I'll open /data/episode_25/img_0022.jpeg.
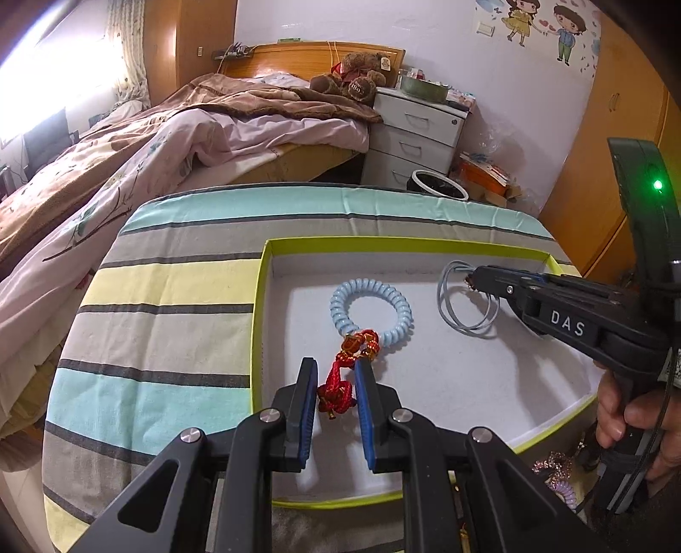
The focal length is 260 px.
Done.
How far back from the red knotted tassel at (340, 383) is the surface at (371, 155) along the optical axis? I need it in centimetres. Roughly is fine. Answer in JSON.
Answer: {"answer_cm": 96}
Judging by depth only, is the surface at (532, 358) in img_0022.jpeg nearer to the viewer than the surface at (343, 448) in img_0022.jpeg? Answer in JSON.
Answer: {"answer": false}
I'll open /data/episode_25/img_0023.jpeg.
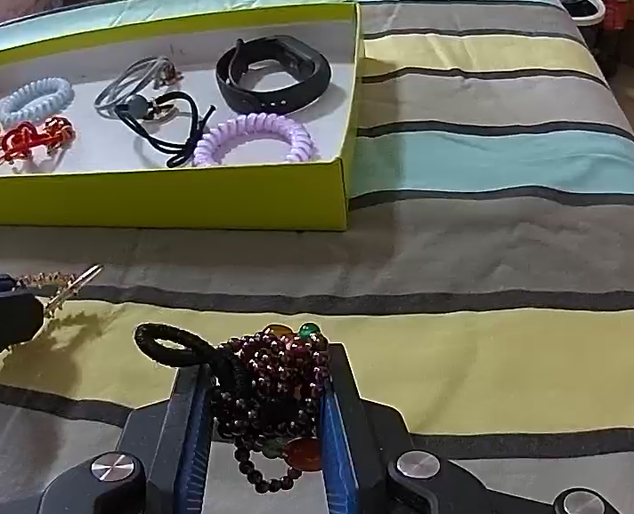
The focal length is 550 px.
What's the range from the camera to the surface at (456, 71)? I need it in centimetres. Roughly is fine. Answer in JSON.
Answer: {"answer_cm": 28}
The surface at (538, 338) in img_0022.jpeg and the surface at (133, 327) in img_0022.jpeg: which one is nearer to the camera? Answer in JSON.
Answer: {"answer": "surface at (133, 327) in img_0022.jpeg"}
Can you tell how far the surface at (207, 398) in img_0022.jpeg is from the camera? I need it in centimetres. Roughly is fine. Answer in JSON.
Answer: {"answer_cm": 12}
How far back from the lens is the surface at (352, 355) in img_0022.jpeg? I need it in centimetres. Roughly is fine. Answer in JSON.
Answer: {"answer_cm": 14}
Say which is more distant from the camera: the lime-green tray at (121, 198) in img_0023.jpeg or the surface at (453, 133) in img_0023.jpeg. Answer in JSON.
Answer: {"answer": "surface at (453, 133) in img_0023.jpeg"}
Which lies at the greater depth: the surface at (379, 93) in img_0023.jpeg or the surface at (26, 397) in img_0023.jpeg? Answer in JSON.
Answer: {"answer": "surface at (379, 93) in img_0023.jpeg"}
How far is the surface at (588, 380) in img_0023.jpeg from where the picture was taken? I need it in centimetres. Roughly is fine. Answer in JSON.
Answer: {"answer_cm": 16}
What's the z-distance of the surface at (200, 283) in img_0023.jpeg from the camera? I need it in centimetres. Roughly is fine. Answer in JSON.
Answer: {"answer_cm": 20}
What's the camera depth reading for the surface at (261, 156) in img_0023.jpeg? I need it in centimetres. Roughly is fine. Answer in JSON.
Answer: {"answer_cm": 25}
